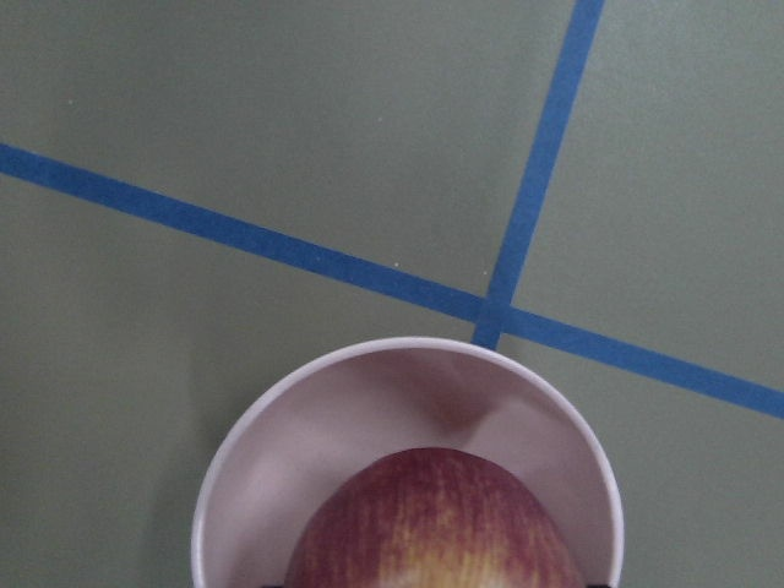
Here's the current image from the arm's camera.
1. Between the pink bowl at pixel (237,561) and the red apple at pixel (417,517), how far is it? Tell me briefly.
Estimated: 7.3 centimeters.
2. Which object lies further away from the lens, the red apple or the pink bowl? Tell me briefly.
Probably the pink bowl.
